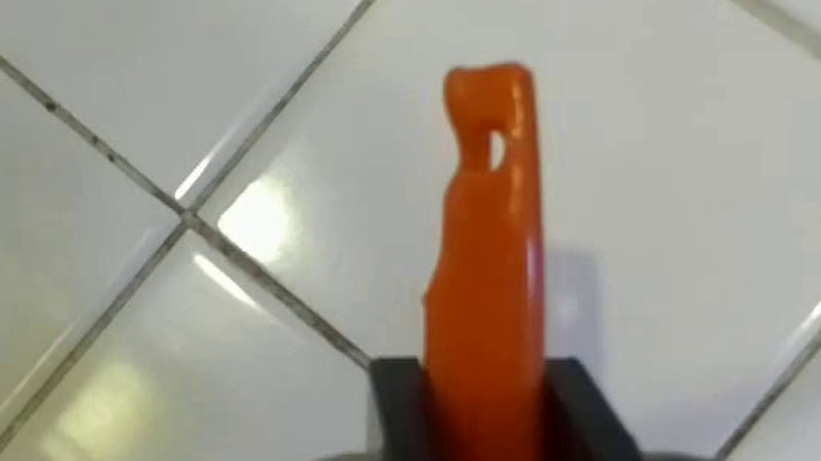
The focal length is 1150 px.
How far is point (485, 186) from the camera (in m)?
0.157
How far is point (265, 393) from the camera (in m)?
0.234
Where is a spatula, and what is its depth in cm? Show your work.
Position in the image: (485, 305)
Edges: (423, 346), (542, 342)
Size in the image = sqrt((542 - 423)^2 + (346 - 342)^2) = 119 px
Actual size ≈ 1.6 cm
Depth = focal length * actual size / size in the image = 1150 * 1.6 / 119 = 15.5 cm
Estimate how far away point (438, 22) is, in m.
0.238
